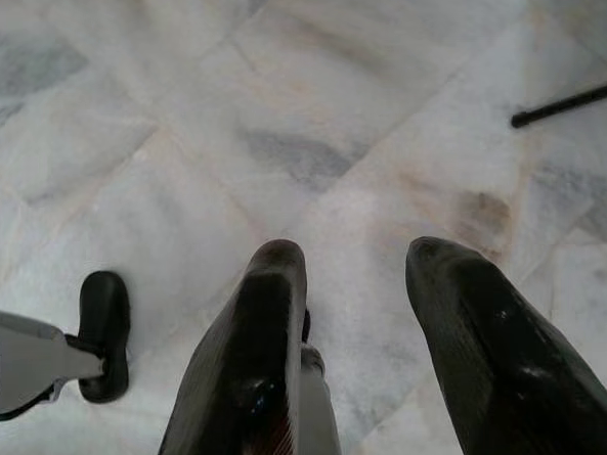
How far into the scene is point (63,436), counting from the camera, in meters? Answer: 0.637 meters
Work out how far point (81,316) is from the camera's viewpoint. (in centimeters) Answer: 62.6 centimeters
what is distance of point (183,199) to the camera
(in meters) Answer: 0.683 meters
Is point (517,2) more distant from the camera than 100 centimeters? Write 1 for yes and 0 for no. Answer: 0
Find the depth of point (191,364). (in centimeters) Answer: 6.9 centimeters
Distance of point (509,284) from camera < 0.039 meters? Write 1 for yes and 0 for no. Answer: 0
